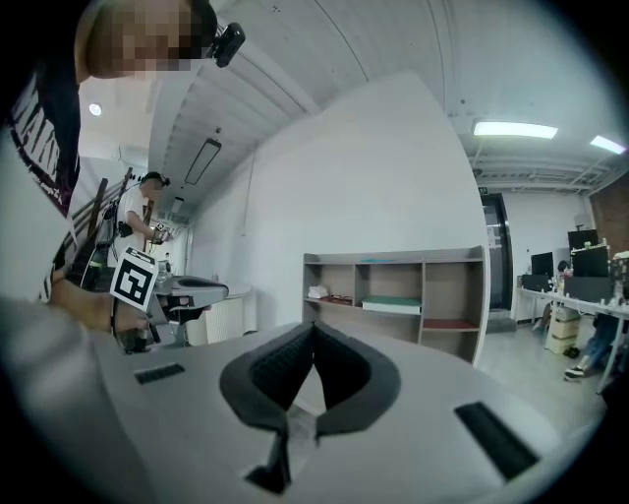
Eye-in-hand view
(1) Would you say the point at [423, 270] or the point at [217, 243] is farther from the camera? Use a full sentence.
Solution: Between the point at [423, 270] and the point at [217, 243], the one lying at greater depth is the point at [217, 243].
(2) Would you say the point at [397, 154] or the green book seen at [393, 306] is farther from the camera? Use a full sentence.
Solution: Between the point at [397, 154] and the green book seen at [393, 306], the one lying at greater depth is the point at [397, 154].
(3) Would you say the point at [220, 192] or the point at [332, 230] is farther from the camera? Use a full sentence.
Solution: Between the point at [220, 192] and the point at [332, 230], the one lying at greater depth is the point at [220, 192].
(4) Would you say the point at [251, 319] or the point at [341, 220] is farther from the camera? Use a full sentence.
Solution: Between the point at [251, 319] and the point at [341, 220], the one lying at greater depth is the point at [251, 319].
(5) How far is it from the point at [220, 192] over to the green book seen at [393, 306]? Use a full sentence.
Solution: The vector from the point at [220, 192] to the green book seen at [393, 306] has a length of 2922 millimeters.
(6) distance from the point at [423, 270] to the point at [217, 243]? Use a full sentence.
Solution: Between the point at [423, 270] and the point at [217, 243], the distance is 2461 millimeters.
